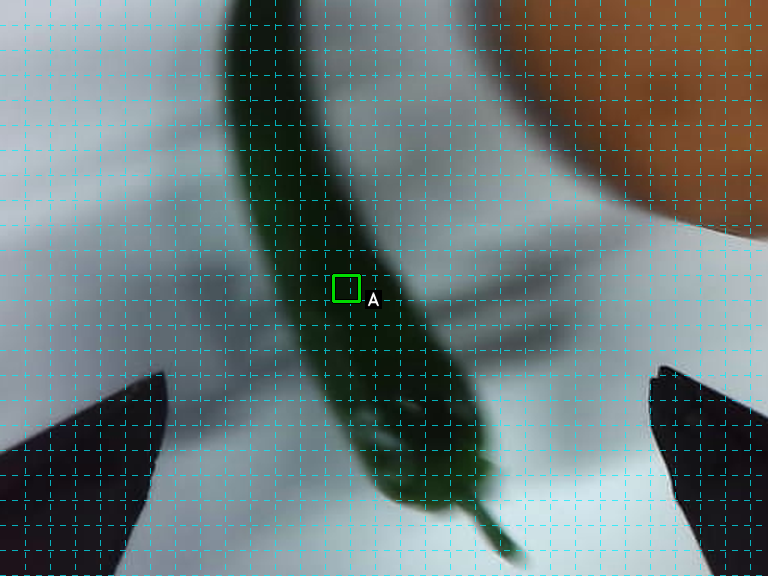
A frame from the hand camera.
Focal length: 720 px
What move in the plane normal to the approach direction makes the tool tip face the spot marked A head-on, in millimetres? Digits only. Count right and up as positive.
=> [-15, 7]
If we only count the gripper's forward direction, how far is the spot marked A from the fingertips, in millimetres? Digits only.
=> 34
